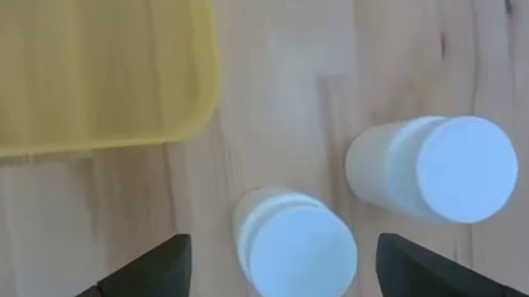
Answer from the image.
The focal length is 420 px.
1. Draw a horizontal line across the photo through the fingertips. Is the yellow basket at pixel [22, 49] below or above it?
above
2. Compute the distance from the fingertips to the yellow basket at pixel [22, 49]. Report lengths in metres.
0.160
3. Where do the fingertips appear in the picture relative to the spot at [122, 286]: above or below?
above
